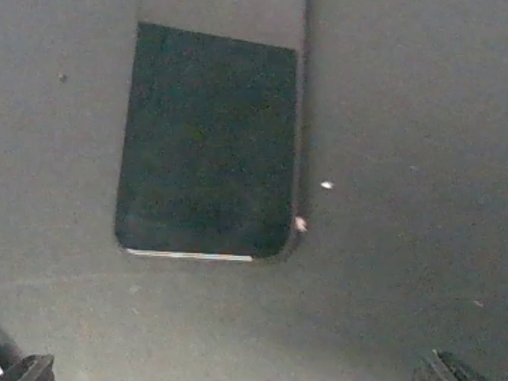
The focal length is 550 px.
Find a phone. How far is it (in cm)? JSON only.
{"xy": [210, 153], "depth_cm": 21.8}
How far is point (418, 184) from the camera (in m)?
0.202
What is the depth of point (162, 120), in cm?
22.4
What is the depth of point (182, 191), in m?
0.216
